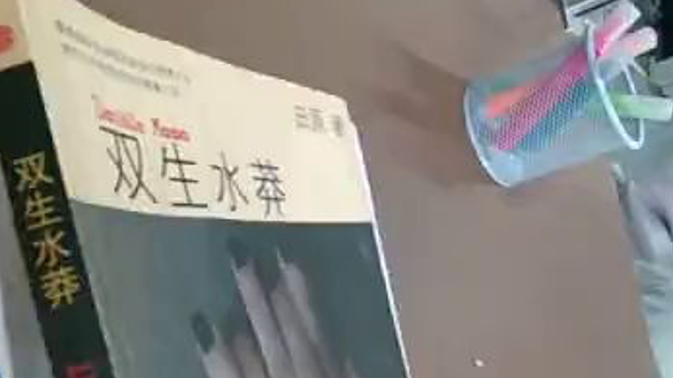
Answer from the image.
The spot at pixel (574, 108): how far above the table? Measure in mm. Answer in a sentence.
Its height is 74 millimetres.
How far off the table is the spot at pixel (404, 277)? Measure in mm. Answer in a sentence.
Its height is 0 millimetres.
